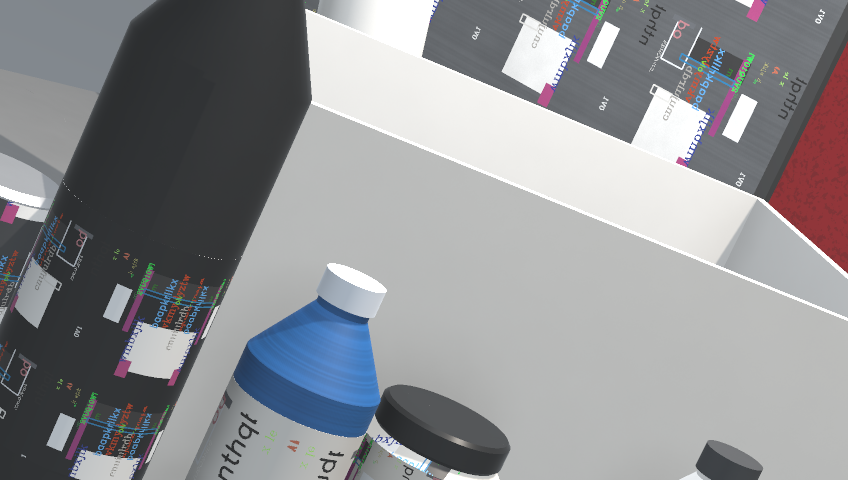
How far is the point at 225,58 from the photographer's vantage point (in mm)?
1082

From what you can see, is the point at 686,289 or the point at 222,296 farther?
the point at 686,289

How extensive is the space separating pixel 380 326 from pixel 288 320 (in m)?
0.082

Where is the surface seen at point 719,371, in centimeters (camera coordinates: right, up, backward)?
(15.0, -6.7, -127.6)

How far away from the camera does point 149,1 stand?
6908 mm

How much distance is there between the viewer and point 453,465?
117.2 centimetres

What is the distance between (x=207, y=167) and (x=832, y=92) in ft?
5.357

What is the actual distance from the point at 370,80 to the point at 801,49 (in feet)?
1.191

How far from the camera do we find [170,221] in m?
1.094

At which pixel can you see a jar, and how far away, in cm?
(428, 440), 116.9 cm

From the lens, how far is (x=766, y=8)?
5.689 ft

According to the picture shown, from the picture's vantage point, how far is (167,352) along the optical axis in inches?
44.01

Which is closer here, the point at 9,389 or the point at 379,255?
the point at 9,389

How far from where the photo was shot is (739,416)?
128.6 centimetres

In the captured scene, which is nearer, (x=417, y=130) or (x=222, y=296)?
(x=222, y=296)

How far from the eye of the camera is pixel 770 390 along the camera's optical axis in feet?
4.215

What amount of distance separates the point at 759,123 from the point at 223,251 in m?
0.700

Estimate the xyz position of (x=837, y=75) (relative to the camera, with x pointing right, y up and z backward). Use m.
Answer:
(0.433, 0.172, -2.631)
